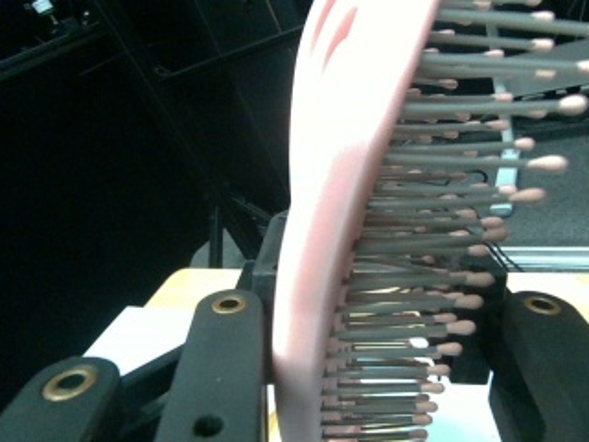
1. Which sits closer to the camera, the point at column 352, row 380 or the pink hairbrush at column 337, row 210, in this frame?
the pink hairbrush at column 337, row 210
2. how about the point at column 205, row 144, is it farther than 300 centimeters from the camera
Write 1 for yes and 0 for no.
0
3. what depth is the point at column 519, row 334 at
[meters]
0.064 meters
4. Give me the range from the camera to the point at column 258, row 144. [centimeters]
150.9 centimeters
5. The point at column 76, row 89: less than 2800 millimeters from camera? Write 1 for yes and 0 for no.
1
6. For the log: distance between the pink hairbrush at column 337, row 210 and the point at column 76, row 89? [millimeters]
1377 millimeters
